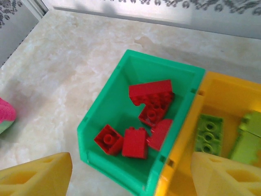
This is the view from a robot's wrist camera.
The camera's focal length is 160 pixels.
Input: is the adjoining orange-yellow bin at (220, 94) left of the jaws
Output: no
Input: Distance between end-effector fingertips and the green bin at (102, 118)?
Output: 6.0 in
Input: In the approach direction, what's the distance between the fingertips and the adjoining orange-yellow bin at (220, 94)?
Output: 5.0 in
